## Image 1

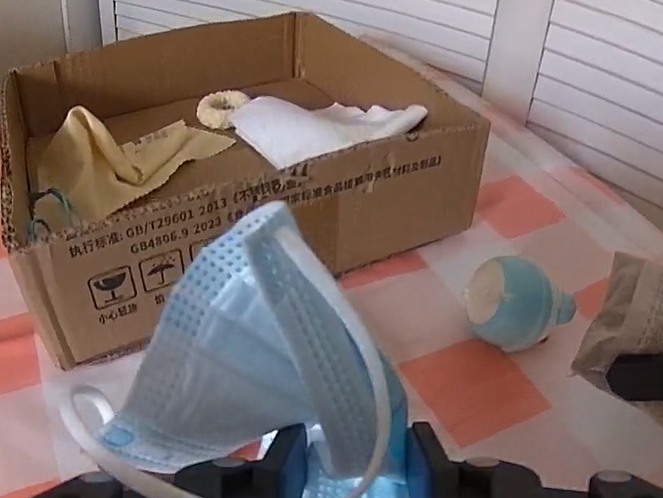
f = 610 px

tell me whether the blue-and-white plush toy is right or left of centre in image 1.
right

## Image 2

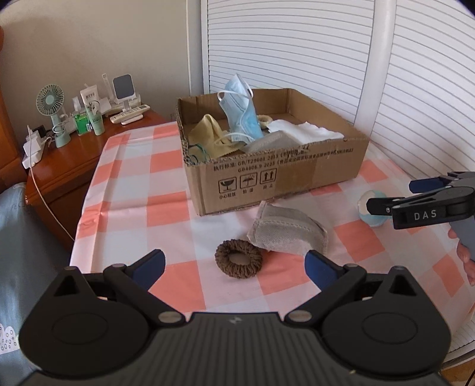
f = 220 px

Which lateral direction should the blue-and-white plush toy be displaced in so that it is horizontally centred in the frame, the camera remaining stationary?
left

